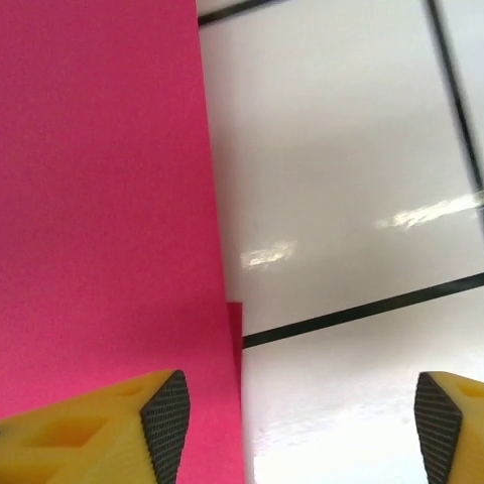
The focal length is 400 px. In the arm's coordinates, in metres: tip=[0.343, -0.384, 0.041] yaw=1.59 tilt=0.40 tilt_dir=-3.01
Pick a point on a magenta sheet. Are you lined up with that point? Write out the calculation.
Magenta sheet: pixel (87, 202)
Going straight down, the gripper lands at: (305, 345)
Offset right in the picture ≈ -0.069 m
Offset up in the picture ≈ 0.045 m
Picture right, in the arm's axes = (cos(yaw), sin(yaw)) = (cos(1.59), sin(1.59)) = (-0.019, 1.000)
Picture up, in the arm's axes = (-sin(yaw), cos(yaw)) = (-1.000, -0.019)
Move = offset right * picture right + offset up * picture up = -0.069 * (-0.019, 1.000) + 0.045 * (-1.000, -0.019) = (-0.044, -0.070) m
Target = tip + move = (0.343, -0.384) + (-0.044, -0.070) = (0.299, -0.454) m
Distance to move = sqrt((-0.044)^2 + (-0.070)^2) = 0.083 m
Lined up (within 0.02 m)? 0.083 >= 0.02, so no
